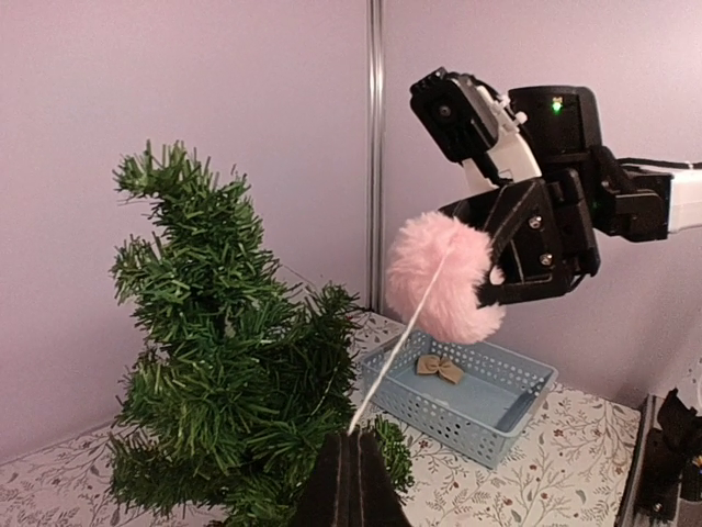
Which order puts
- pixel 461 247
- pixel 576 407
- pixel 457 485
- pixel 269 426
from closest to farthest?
pixel 461 247, pixel 269 426, pixel 457 485, pixel 576 407

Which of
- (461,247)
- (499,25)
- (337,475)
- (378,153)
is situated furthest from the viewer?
(378,153)

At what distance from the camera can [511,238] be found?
187 millimetres

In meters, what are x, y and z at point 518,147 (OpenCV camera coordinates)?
(0.104, -0.068, 0.206)

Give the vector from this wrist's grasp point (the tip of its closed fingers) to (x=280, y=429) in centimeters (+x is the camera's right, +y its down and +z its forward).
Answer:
(-3.7, 4.0, 9.2)

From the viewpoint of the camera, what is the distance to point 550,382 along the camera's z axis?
52.8 cm

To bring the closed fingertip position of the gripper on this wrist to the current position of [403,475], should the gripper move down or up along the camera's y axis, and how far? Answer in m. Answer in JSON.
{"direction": "down", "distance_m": 0.118}

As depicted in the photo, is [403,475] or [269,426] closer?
[269,426]

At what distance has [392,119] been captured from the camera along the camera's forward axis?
0.865 meters

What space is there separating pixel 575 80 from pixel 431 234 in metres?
0.637

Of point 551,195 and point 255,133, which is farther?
point 255,133

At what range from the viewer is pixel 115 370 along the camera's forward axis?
0.554 meters

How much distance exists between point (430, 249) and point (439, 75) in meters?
0.103

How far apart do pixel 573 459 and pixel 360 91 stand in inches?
34.46

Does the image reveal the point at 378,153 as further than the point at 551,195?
Yes

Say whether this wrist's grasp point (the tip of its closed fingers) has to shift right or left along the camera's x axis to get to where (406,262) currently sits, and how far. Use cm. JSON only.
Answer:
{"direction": "right", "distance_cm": 2.4}

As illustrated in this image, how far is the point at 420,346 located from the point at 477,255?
63.0 cm

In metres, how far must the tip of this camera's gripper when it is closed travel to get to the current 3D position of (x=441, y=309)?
0.071

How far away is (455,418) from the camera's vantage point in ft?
1.609

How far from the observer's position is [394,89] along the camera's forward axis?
2.749 feet

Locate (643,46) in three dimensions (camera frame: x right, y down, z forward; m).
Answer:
(0.517, -0.370, 0.439)

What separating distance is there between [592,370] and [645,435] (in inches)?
7.85

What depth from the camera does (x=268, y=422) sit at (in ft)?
0.580

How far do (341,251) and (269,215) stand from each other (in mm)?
238

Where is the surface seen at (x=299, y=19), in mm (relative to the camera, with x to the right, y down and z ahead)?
(-100, -501, 671)

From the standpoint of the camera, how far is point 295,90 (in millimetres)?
712

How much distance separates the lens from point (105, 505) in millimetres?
369
